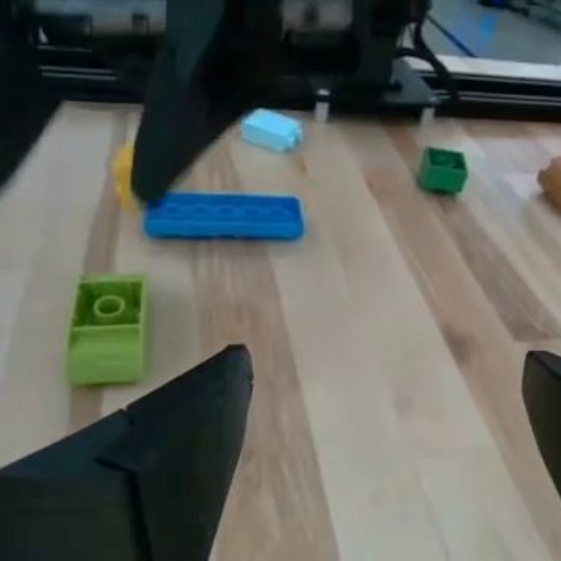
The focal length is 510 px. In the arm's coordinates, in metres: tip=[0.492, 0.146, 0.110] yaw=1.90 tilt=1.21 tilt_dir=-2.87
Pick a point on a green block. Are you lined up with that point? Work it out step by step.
Green block: pixel (108, 337)
Going straight down, the gripper lands: below the picture
Offset right in the picture: about -0.103 m
Offset up in the picture: about 0.084 m
Picture right, in the arm's axes = (cos(yaw), sin(yaw)) = (cos(1.90), sin(1.90)) = (-0.323, 0.946)
Picture up, in the arm's axes = (-sin(yaw), cos(yaw)) = (-0.946, -0.323)
Move = offset right * picture right + offset up * picture up = -0.103 * (-0.323, 0.946) + 0.084 * (-0.946, -0.323) = (-0.046, -0.125) m
Goal = tip + move = (0.492, 0.146) + (-0.046, -0.125) = (0.446, 0.021) m
Distance to move = sqrt((-0.046)^2 + (-0.125)^2) = 0.133 m
Lined up (within 0.02 m)? 0.133 >= 0.02, so no
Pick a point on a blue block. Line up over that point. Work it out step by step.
Blue block: pixel (190, 215)
Going straight down, the gripper lands: below the picture
Offset right in the picture: about -0.091 m
Offset up in the picture: about 0.192 m
Picture right, in the arm's axes = (cos(yaw), sin(yaw)) = (cos(1.90), sin(1.90)) = (-0.323, 0.946)
Picture up, in the arm's axes = (-sin(yaw), cos(yaw)) = (-0.946, -0.323)
Move = offset right * picture right + offset up * picture up = -0.091 * (-0.323, 0.946) + 0.192 * (-0.946, -0.323) = (-0.152, -0.148) m
Goal = tip + move = (0.492, 0.146) + (-0.152, -0.148) = (0.340, -0.002) m
Distance to move = sqrt((-0.152)^2 + (-0.148)^2) = 0.212 m
Lined up before moving (within 0.02 m)? 0.212 >= 0.02, so no
